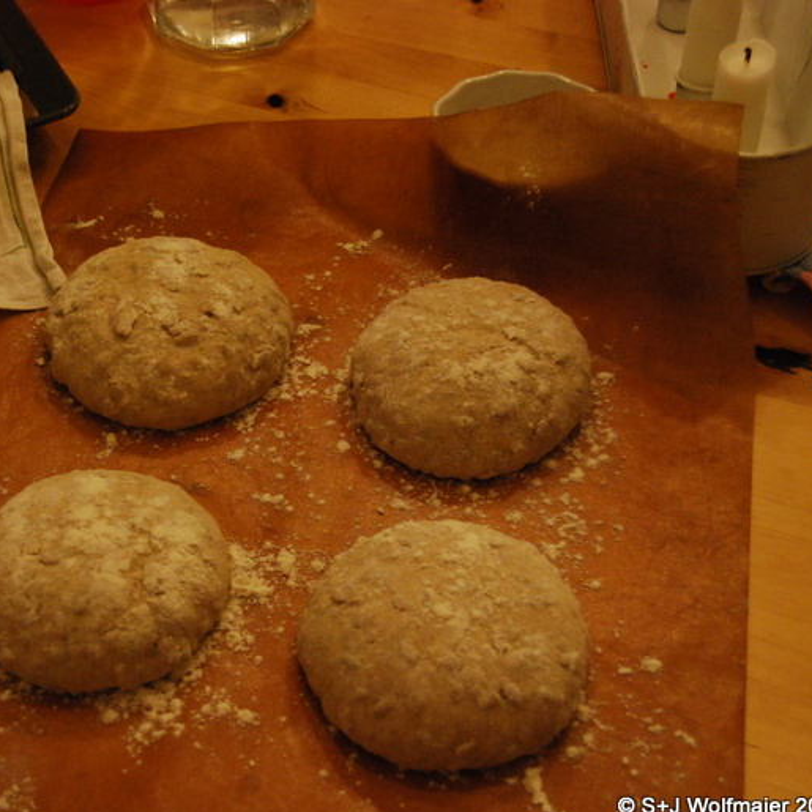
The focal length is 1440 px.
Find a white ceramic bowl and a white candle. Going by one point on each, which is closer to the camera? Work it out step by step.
White ceramic bowl: at (502, 90), depth ≈ 81.5 cm
White candle: at (746, 84), depth ≈ 71.8 cm
Comparison: 71.8 < 81.5
Answer: white candle
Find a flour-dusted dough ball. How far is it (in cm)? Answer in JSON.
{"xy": [445, 647], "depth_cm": 59.8}
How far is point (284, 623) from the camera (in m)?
0.65
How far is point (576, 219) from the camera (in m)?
0.76
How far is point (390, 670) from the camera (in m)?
0.60
